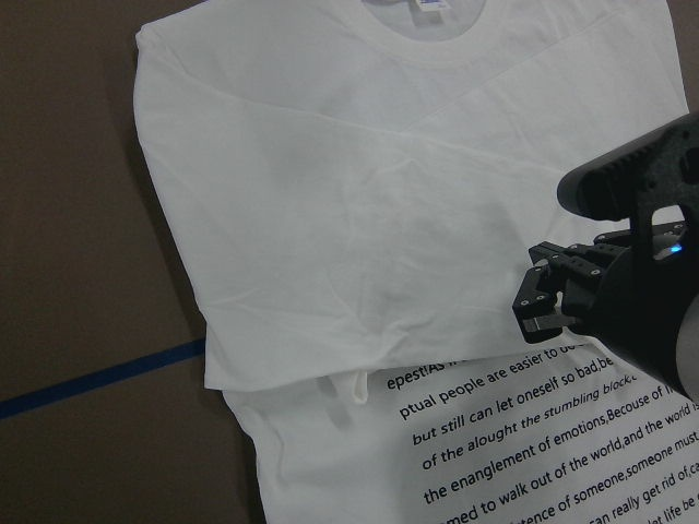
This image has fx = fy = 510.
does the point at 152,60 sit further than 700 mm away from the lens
no

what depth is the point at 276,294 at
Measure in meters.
0.355

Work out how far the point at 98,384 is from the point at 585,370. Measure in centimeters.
36.2

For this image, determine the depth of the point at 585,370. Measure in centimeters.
41.3

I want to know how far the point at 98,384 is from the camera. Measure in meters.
0.318

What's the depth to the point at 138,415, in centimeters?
32.0

